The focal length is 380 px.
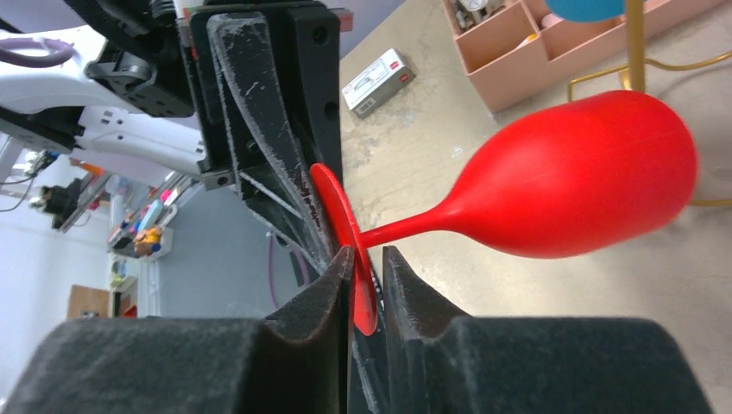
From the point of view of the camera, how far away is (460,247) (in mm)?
463

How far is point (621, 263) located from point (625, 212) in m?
0.25

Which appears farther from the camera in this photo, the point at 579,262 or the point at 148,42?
the point at 579,262

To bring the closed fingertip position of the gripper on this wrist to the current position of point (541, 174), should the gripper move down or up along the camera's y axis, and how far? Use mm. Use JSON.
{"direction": "up", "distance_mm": 31}

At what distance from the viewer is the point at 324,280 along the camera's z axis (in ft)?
0.34

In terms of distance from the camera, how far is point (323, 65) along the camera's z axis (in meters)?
0.17

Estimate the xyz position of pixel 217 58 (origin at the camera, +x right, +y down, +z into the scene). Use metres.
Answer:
(-0.064, -0.064, 0.153)

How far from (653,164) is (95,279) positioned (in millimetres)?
3206

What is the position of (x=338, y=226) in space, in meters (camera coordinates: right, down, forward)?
(-0.015, 0.006, 0.165)

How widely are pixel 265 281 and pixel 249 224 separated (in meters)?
0.13

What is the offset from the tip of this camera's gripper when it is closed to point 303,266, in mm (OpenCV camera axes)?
(-108, 69, 441)

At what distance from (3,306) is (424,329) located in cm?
293.2

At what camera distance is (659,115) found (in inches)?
6.39

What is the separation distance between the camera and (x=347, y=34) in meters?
0.70

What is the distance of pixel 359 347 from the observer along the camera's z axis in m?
0.49

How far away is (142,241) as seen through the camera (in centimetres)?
82.2

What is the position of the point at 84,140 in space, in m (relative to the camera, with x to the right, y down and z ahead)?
(-0.330, -0.083, 0.423)

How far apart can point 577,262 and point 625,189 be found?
0.848 feet

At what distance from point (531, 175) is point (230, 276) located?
64.3cm

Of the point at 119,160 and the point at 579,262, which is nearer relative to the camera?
the point at 579,262

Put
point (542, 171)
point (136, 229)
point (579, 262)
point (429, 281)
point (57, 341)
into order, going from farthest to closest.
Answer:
point (136, 229), point (429, 281), point (579, 262), point (542, 171), point (57, 341)

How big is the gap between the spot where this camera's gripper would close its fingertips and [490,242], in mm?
61

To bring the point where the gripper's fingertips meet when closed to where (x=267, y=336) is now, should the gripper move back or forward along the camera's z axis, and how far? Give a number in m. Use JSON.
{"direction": "back", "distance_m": 0.112}

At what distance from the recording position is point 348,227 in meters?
0.15

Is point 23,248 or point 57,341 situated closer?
point 57,341

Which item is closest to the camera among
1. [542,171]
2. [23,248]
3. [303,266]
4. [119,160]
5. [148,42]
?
[542,171]

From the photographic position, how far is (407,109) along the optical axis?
0.58 m
